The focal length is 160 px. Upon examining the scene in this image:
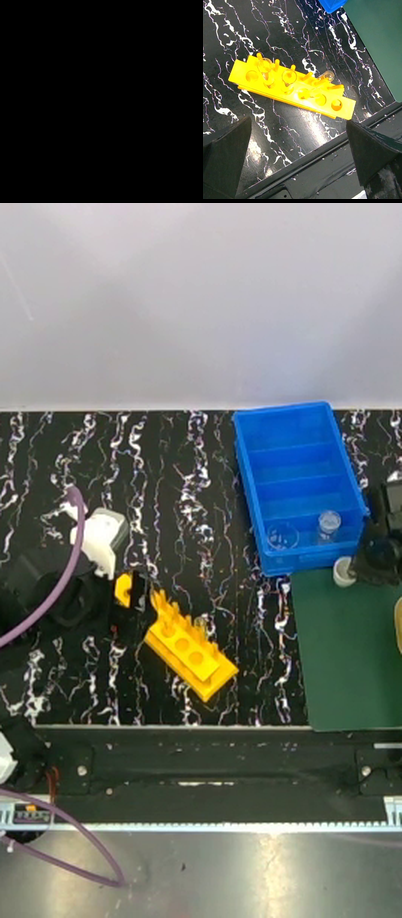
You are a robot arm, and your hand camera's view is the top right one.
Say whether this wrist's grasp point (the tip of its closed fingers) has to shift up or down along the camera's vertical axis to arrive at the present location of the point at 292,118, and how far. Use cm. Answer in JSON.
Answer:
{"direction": "down", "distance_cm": 2.3}

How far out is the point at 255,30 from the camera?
37.1 centimetres

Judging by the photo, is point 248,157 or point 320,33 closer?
point 248,157

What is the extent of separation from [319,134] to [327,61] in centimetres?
17.7

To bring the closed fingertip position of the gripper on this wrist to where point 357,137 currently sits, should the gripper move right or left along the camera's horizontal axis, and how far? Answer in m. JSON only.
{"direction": "right", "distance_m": 0.044}

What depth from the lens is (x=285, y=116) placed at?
1.217 ft

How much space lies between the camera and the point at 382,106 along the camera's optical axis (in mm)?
414

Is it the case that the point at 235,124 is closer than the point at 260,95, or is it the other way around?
the point at 235,124

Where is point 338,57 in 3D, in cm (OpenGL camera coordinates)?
(8.9, 10.3, -40.0)

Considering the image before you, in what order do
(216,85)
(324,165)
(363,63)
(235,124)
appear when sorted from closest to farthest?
1. (235,124)
2. (216,85)
3. (324,165)
4. (363,63)

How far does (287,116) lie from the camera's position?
37.2 cm

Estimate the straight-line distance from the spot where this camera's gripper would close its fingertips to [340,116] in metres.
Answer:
0.17

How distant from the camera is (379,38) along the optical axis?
421 millimetres

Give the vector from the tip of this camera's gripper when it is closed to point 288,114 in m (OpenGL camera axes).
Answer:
(-0.030, -0.013, -0.223)

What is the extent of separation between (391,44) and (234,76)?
398 millimetres

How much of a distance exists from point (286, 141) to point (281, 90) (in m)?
0.14

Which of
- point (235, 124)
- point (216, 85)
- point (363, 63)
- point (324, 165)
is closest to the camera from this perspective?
point (235, 124)

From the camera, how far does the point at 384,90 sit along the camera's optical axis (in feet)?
1.37

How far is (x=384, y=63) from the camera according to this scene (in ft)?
1.38

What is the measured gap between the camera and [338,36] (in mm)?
403

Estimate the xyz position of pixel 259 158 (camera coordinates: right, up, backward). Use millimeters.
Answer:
(-95, -131, -357)

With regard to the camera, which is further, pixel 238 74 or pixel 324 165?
pixel 324 165

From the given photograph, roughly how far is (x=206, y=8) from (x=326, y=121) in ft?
1.23

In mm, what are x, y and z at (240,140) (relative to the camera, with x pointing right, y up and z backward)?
(-46, -30, -119)

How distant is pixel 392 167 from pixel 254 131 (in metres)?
0.32

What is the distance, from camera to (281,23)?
1.251 ft

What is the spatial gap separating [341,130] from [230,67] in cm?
29.5
